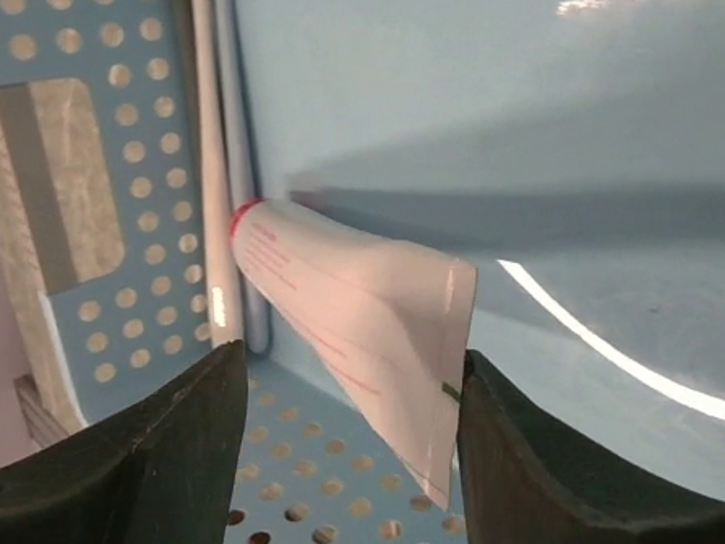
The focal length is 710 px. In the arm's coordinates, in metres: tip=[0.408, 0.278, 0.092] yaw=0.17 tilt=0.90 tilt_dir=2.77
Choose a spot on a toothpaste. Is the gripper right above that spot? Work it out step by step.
Toothpaste: at (373, 294)
Going straight down, the gripper lands at: (420, 323)
Error right in the picture ≈ -0.019 m
Error up in the picture ≈ -0.001 m
Picture right, in the arm's axes = (cos(yaw), sin(yaw)) = (cos(0.17), sin(0.17)) = (0.986, 0.169)
Picture up, in the arm's axes = (-sin(yaw), cos(yaw)) = (-0.169, 0.986)
Move = error right · picture right + error up · picture up = -0.019 · (0.986, 0.169) + (-0.001) · (-0.169, 0.986) = (-0.019, -0.004) m
New position = tip + move = (0.408, 0.278) + (-0.019, -0.004) = (0.389, 0.274) m
Distance to move = √((-0.019)² + (-0.004)²) = 0.019 m
Lined up (within 0.02 m)? 0.019 < 0.02, so yes
